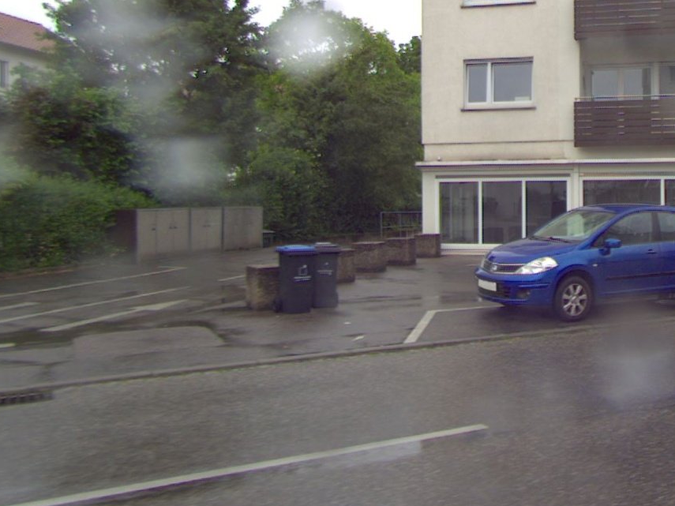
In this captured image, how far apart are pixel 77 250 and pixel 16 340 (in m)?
2.49

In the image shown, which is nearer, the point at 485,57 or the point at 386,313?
the point at 386,313

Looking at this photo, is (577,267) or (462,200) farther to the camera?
(462,200)

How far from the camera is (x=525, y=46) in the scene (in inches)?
793

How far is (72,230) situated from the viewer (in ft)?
62.5

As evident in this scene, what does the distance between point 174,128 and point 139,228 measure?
4623 mm

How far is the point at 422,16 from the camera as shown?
2129 cm

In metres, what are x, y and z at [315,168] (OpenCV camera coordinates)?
(-0.78, -3.17, 30.88)

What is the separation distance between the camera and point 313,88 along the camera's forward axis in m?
32.3

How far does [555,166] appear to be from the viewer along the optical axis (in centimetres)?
2007

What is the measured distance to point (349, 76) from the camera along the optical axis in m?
34.3

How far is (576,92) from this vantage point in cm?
2000

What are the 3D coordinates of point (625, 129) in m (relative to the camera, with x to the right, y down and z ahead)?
(7.36, -3.04, 18.94)

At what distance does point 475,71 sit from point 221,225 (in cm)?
931

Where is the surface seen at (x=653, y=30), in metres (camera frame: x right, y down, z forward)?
(8.23, -5.62, 19.05)

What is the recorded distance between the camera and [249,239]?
79.3 ft

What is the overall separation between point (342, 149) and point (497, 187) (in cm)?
697

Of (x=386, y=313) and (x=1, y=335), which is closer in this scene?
(x=386, y=313)

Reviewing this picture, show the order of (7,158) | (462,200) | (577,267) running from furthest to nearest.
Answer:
(462,200), (7,158), (577,267)

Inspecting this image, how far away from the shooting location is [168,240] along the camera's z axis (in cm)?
2081

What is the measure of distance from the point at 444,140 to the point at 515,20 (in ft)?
12.2

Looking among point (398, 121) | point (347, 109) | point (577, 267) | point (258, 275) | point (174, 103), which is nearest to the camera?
point (577, 267)

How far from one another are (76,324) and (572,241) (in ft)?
41.4
